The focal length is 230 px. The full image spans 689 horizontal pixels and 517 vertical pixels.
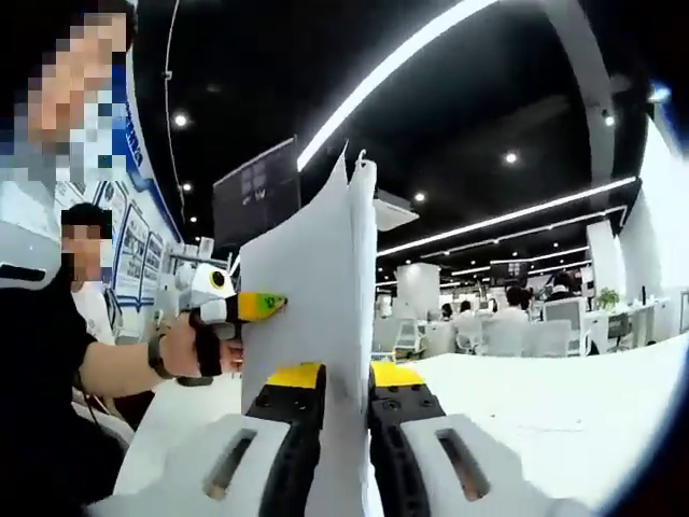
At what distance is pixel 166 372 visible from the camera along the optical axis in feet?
0.696

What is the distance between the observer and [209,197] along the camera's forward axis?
3727mm

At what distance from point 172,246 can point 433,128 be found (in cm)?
532.1

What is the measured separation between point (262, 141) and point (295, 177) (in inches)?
91.86

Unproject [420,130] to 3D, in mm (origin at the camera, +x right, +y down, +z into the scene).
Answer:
(878, -1521, 2224)

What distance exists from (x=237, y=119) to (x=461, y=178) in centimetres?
316.1

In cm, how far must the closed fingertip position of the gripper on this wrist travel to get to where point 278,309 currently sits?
12.3

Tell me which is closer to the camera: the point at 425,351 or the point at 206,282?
the point at 206,282

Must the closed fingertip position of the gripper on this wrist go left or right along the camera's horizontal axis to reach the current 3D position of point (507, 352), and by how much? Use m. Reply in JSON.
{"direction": "right", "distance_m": 0.770}

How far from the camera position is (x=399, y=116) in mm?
2073

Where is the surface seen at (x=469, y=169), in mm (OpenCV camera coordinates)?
(1771, -1303, 2679)

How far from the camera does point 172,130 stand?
2.014 m

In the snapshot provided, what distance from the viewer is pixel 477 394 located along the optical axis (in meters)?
0.446

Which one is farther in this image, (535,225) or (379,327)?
(535,225)

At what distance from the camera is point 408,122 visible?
2125 mm

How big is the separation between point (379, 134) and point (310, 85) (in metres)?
1.009

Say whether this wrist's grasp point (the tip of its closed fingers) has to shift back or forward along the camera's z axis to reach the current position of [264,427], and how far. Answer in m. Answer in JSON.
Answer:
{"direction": "back", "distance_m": 0.064}

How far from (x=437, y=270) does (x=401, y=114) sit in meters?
5.241

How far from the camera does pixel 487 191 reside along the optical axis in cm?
304.3

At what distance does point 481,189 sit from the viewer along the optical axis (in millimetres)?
3023

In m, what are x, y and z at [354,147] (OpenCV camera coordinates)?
(0.124, -1.457, 2.630)

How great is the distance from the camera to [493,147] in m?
2.149

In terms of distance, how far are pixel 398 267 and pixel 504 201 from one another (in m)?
3.601

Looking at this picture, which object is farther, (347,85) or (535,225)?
(535,225)

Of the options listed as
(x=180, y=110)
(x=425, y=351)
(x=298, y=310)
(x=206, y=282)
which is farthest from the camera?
(x=425, y=351)

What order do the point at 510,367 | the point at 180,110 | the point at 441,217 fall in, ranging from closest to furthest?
1. the point at 510,367
2. the point at 180,110
3. the point at 441,217

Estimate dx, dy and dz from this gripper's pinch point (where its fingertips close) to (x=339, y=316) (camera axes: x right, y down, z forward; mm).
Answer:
(-16, -10, 57)
